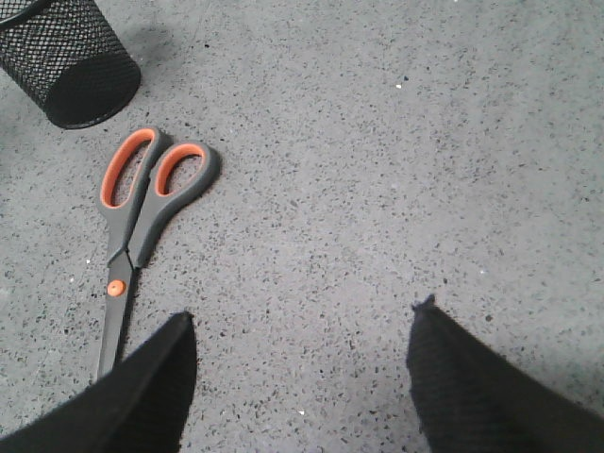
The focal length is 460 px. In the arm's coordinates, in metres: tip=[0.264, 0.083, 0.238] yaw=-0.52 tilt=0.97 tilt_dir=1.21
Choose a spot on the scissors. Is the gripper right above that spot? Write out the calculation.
Scissors: pixel (137, 221)
Going straight down, the gripper lands at: (368, 426)
Offset right in the image ≈ -0.133 m
Offset up in the image ≈ 0.126 m
Image right, in the arm's axes = (cos(yaw), sin(yaw)) = (cos(-0.52), sin(-0.52)) = (0.868, -0.497)
Image up, in the arm's axes = (-sin(yaw), cos(yaw)) = (0.497, 0.868)
Move = offset right × image right + offset up × image up = -0.133 × (0.868, -0.497) + 0.126 × (0.497, 0.868) = (-0.053, 0.175) m
Target = tip + move = (0.264, 0.083) + (-0.053, 0.175) = (0.211, 0.258) m
Distance to move = √((-0.053)² + 0.175²) = 0.183 m
Lined up (within 0.02 m)? 0.183 ≥ 0.02, so no
